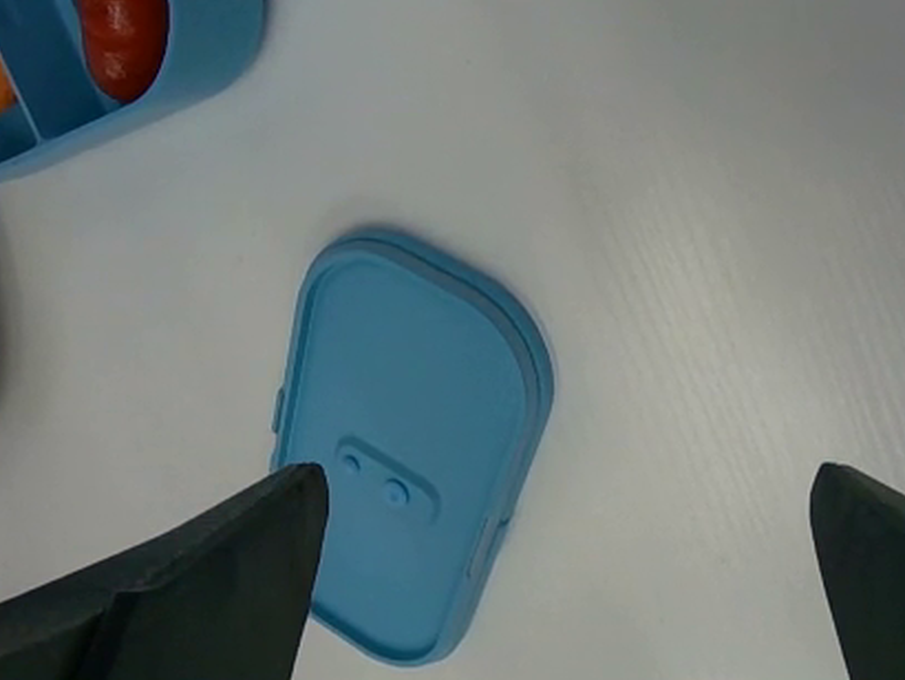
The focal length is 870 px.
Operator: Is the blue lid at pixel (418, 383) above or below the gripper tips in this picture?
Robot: The blue lid at pixel (418, 383) appears above the gripper tips in the picture.
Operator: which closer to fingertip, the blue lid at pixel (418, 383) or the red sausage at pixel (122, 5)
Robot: The nearer one: the blue lid.
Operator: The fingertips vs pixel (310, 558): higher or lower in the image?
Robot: The fingertips are higher in the image.
